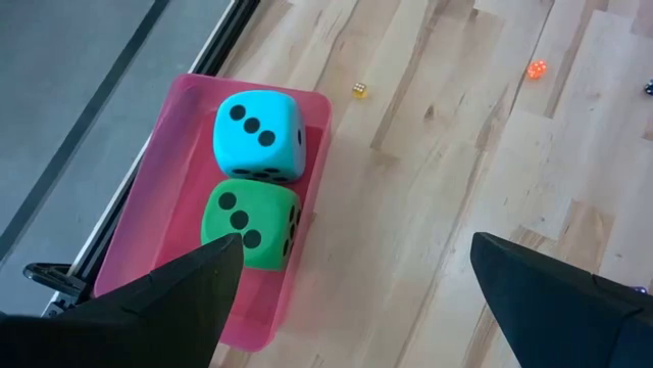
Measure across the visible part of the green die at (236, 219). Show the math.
Actual span ≈ 8.4 cm
Endpoints: (205, 211), (293, 234)
Span in the image = √((293 − 205)² + (234 − 211)²) = 91 px
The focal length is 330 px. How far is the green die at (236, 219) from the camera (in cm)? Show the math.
Depth = focal length × actual span / span in the image = 330 × 8.4 / 91 = 30.5 cm
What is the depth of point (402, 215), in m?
0.364
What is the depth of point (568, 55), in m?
0.383
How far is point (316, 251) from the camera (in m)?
0.367
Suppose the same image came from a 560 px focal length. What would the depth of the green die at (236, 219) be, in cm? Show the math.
Depth = focal length × actual span / span in the image = 560 × 8.4 / 91 = 51.7 cm
